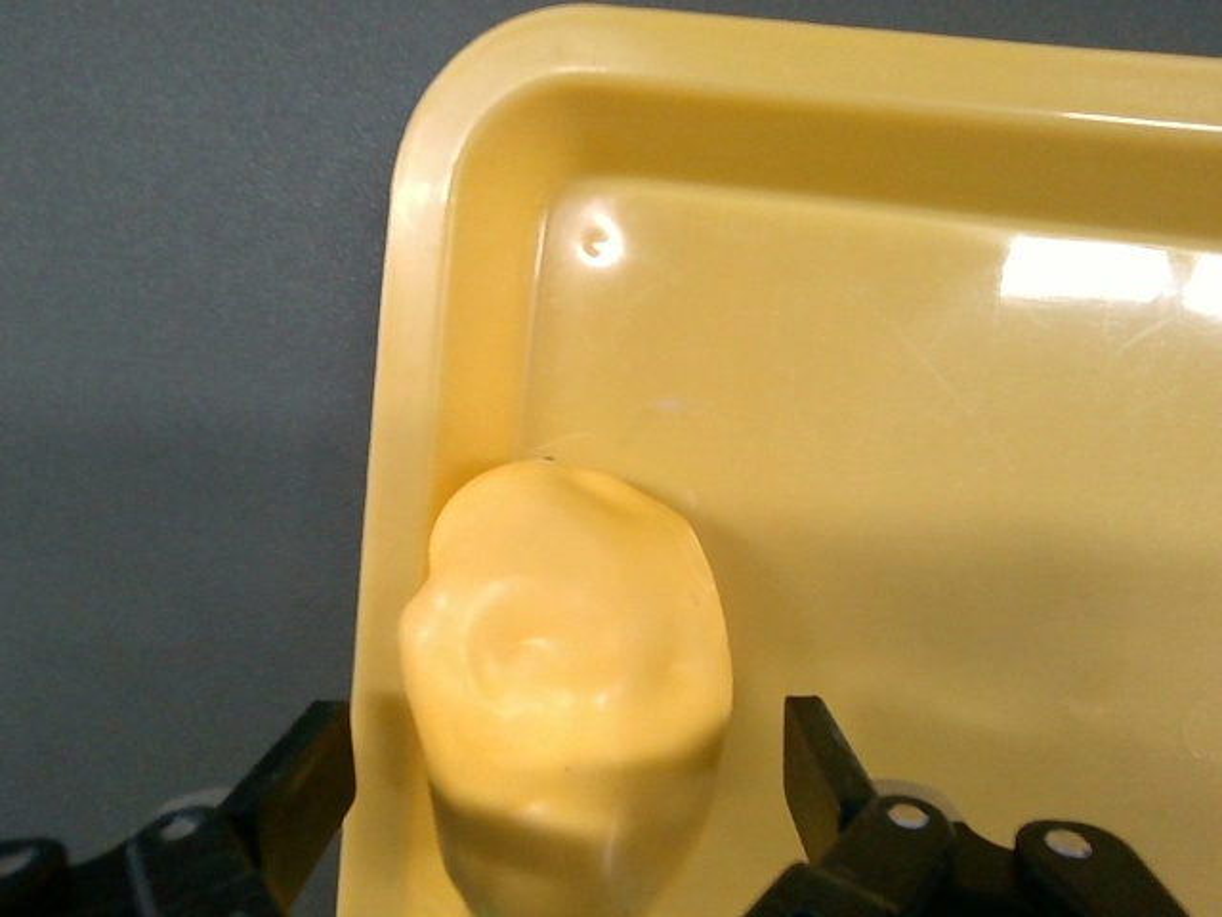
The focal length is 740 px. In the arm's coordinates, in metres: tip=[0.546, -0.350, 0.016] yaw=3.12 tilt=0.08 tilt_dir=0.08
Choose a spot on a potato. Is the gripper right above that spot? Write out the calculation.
Potato: pixel (564, 652)
Going straight down, the gripper lands at: (570, 746)
Offset right in the image ≈ 0.005 m
Offset up in the image ≈ 0.035 m
Image right, in the arm's axes = (cos(yaw), sin(yaw)) = (cos(3.12), sin(3.12)) = (-1.000, 0.022)
Image up, in the arm's axes = (-sin(yaw), cos(yaw)) = (-0.022, -1.000)
Move = offset right × image right + offset up × image up = 0.005 × (-1.000, 0.022) + 0.035 × (-0.022, -1.000) = (-0.006, -0.035) m
Target = tip + move = (0.546, -0.350) + (-0.006, -0.035) = (0.540, -0.385) m
Distance to move = √((-0.006)² + (-0.035)²) = 0.036 m
Lined up (within 0.02 m)? 0.036 ≥ 0.02, so no
